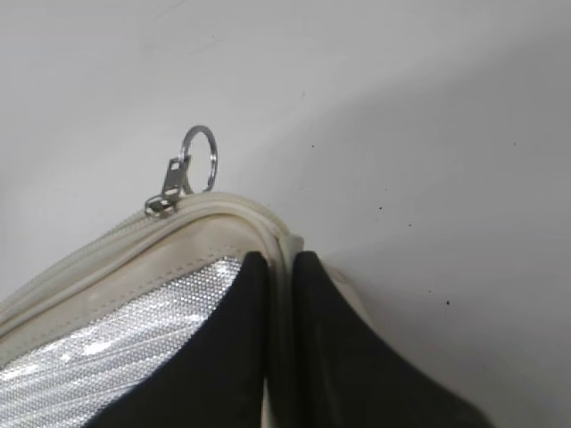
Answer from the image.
The distance from the camera to the point at <161, 399> comes out to six centimetres.
The point at <318, 134> appears at a camera distance of twenty-four centimetres.
The camera is separated from the point at <372, 17> by twenty-five centimetres.
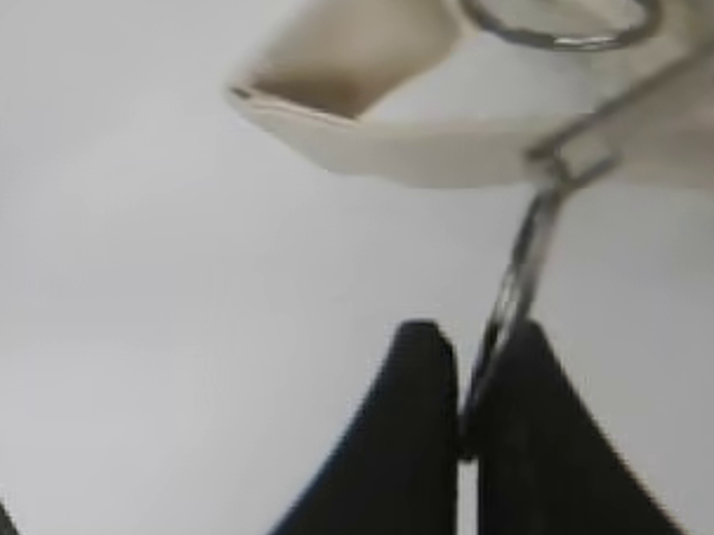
The distance from the camera to the point at <137, 510> comes out to twenty-five centimetres.
The point at <401, 507> appears at a camera distance of nine centimetres.
The camera is separated from the point at <189, 331> by twenty-five centimetres.
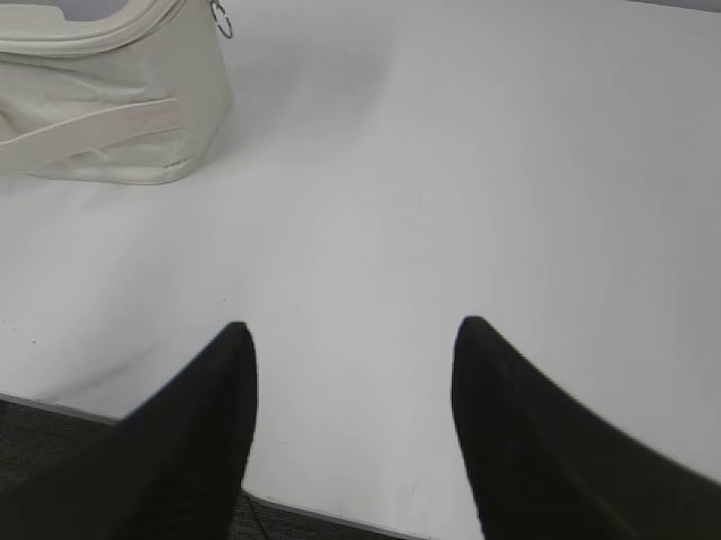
The distance from the camera to the bag seen at <107, 100> comes out to thirty-six centimetres.
The point at <568, 516> appears at a camera distance of six centimetres.
The camera is separated from the point at <227, 168> by forty-four centimetres.
